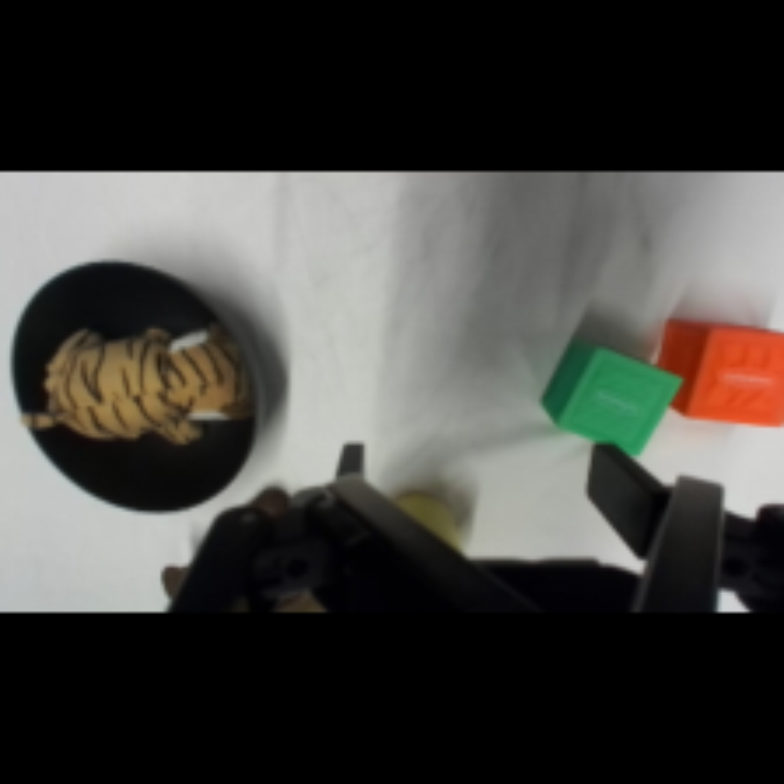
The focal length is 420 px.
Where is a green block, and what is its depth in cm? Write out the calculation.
Location: (607, 397)
Endpoints: (591, 440), (625, 356)
Span in pixels = √((625 - 591)² + (440 - 356)²) = 91 px
Actual span ≈ 5.6 cm
Depth = focal length × actual span / span in pixels = 420 × 5.6 / 91 = 25.8 cm
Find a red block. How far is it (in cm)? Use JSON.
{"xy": [726, 372], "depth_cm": 25.6}
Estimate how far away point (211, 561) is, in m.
0.087
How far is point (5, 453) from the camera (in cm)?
38.6
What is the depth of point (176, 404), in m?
0.289
